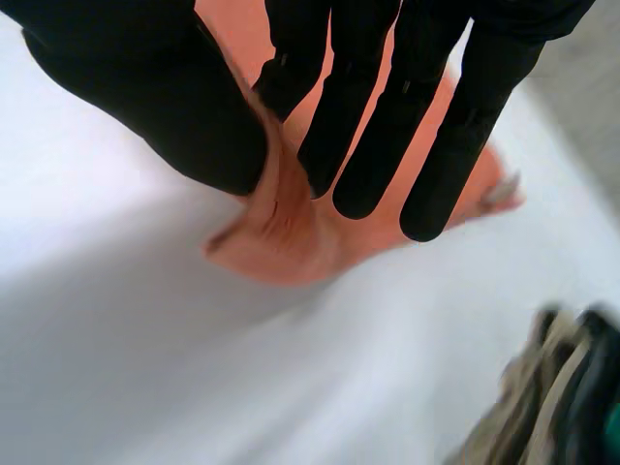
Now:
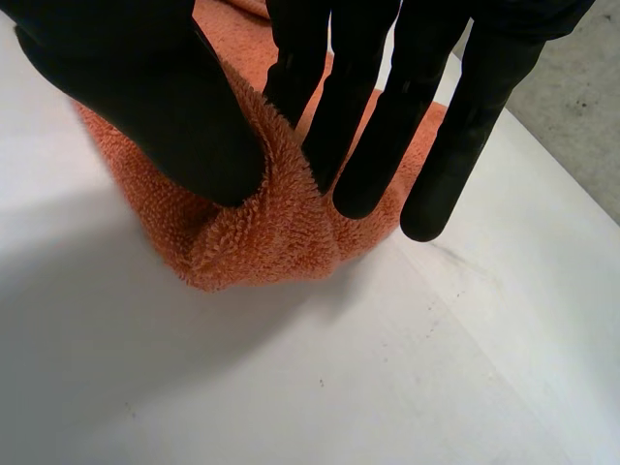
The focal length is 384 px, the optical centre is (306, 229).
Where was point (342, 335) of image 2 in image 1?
[80, 250]
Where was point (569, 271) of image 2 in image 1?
[466, 228]
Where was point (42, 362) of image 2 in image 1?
out of view
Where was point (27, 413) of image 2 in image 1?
out of view
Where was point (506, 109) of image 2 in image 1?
hidden
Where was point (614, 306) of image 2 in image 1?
[514, 269]
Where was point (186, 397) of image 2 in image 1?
out of view
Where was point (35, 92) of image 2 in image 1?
out of view
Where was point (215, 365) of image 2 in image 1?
out of view
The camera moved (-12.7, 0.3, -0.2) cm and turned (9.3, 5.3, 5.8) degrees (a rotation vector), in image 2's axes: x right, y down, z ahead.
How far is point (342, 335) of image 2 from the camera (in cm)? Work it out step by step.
Same point in image 1: (80, 250)
Lens distortion: small
Without the rotation = (80, 250) rotated by (-9.3, -5.3, -5.8) degrees = (29, 344)
Disparity in x = 29 − 342 = -313 px
Pixels from centre = 29 − 306 = -277 px
Depth = (focal length × move right − pixels from centre × move ahead) ÷ disparity = (384 × (-12.7) − (-277) × (-0.2)) ÷ (-313) = (-4876.8 − 55.4) ÷ (-313) = -4932.2 ÷ (-313) = 15.8 cm
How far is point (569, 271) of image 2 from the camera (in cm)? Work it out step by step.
Same point in image 1: (466, 228)
Lens distortion: small
Without the rotation = (466, 228) rotated by (-9.3, -5.3, -5.8) degrees = (429, 276)
Disparity in x = 429 − 569 = -140 px
Pixels from centre = 429 − 306 = 123 px
Depth = (focal length × move right − pixels from centre × move ahead) ÷ disparity = (384 × (-12.7) − 123 × (-0.2)) ÷ (-140) = (-4876.8 − (-24.6)) ÷ (-140) = -4852.2 ÷ (-140) = 34.7 cm
